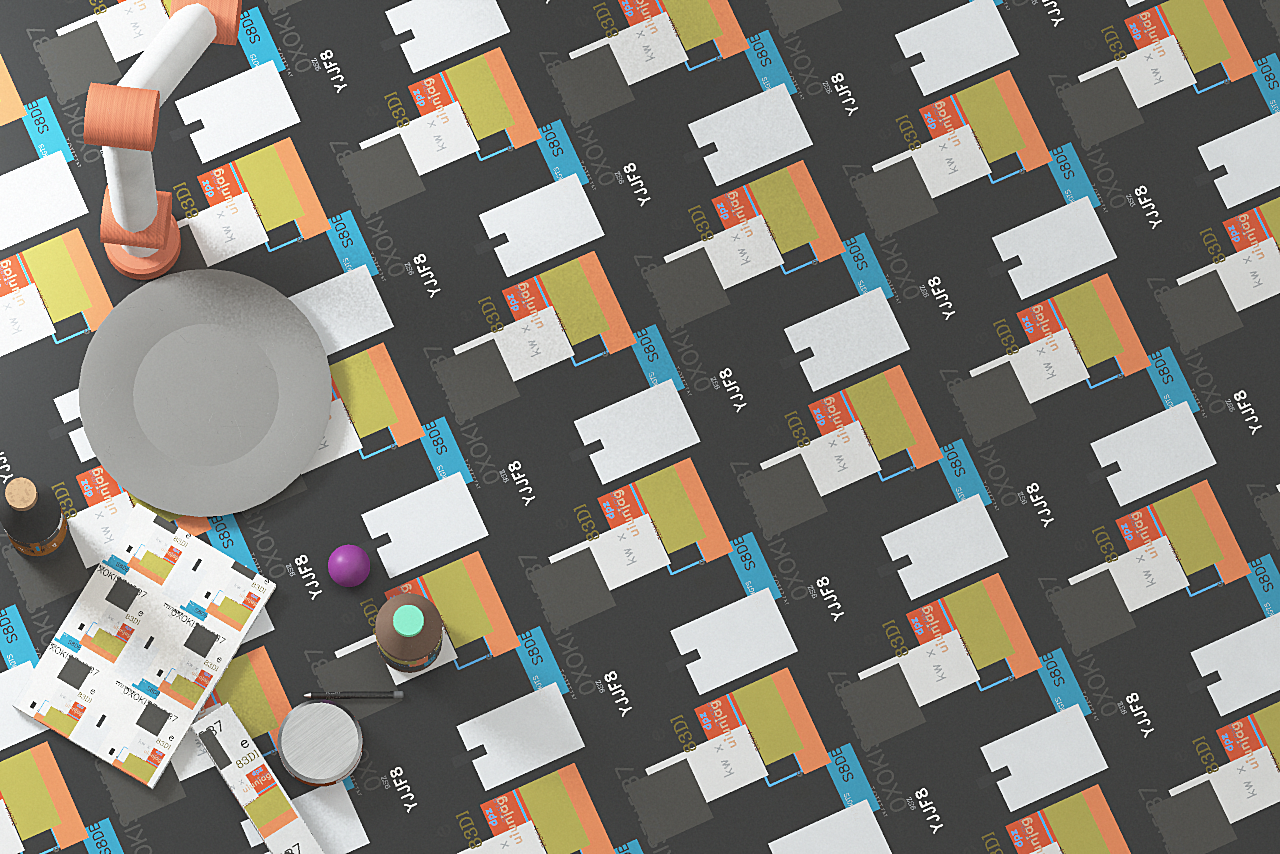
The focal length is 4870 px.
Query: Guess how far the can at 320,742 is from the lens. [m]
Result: The can at 320,742 sits 4.87 m from the camera.
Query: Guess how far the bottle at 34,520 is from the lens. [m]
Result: The bottle at 34,520 sits 4.76 m from the camera.
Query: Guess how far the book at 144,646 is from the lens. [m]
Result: The book at 144,646 sits 4.90 m from the camera.
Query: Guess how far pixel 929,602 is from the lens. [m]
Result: Pixel 929,602 sits 4.96 m from the camera.
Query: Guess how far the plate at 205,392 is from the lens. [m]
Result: The plate at 205,392 sits 4.96 m from the camera.
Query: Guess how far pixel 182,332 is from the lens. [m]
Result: Pixel 182,332 sits 4.98 m from the camera.
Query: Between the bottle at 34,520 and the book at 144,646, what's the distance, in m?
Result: Between the bottle at 34,520 and the book at 144,646, the distance is 0.21 m.
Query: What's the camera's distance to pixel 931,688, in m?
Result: Pixel 931,688 lies at roughly 4.94 m from the camera.
